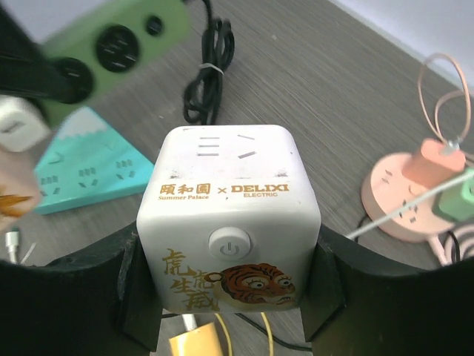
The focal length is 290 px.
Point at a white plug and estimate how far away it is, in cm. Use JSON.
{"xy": [24, 129], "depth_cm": 19.4}
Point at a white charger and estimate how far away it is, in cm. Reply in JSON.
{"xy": [229, 218], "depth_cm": 8.3}
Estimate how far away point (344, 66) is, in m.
0.453
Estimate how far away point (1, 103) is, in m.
0.188
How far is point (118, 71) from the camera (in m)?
0.237
